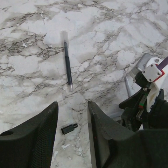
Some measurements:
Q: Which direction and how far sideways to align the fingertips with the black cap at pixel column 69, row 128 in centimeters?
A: Taken left-right from the claw, the black cap at pixel column 69, row 128 is located 1.4 centimetres left.
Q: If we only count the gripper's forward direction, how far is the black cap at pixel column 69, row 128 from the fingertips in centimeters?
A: In the gripper's forward direction, the gap from the tips to the black cap at pixel column 69, row 128 measures 4.8 centimetres.
